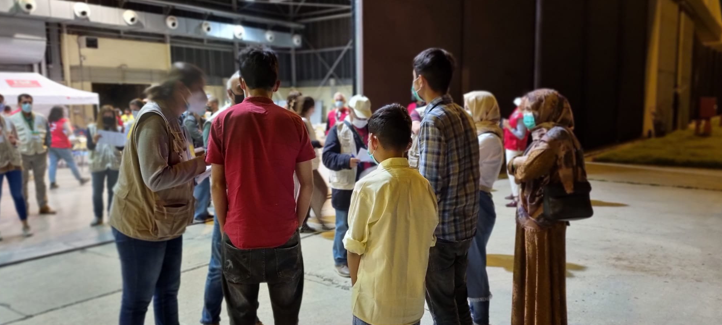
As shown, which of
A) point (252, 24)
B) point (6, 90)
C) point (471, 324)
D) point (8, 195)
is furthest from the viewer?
point (252, 24)

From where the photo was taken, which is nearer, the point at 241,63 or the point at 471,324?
the point at 241,63

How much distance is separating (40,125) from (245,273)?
250 inches

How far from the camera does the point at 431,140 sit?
255 cm

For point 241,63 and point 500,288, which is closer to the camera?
point 241,63

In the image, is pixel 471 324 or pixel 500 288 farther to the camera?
pixel 500 288

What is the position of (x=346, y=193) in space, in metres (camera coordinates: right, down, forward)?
(-0.12, 0.27, 4.56)

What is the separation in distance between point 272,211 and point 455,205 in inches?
36.9

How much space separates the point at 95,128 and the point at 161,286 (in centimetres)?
502

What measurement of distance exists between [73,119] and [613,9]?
1368 centimetres

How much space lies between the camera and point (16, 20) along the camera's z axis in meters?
6.28

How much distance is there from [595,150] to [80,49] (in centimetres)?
1258

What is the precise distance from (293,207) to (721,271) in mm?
4075

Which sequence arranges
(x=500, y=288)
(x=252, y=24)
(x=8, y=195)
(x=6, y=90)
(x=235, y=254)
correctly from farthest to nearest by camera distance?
1. (x=252, y=24)
2. (x=8, y=195)
3. (x=6, y=90)
4. (x=500, y=288)
5. (x=235, y=254)

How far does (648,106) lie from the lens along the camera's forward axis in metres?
17.7

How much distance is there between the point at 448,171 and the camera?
8.49 ft

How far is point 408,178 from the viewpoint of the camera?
210 centimetres

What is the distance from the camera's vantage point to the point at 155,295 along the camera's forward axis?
2883 millimetres

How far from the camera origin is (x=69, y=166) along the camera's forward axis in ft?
31.3

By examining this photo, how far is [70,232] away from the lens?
6688 mm

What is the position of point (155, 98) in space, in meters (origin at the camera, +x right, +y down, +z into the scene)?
(-1.06, -0.33, 2.64)

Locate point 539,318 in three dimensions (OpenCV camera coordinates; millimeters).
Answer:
(1021, 892, 2936)

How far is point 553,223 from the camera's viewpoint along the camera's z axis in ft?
9.53
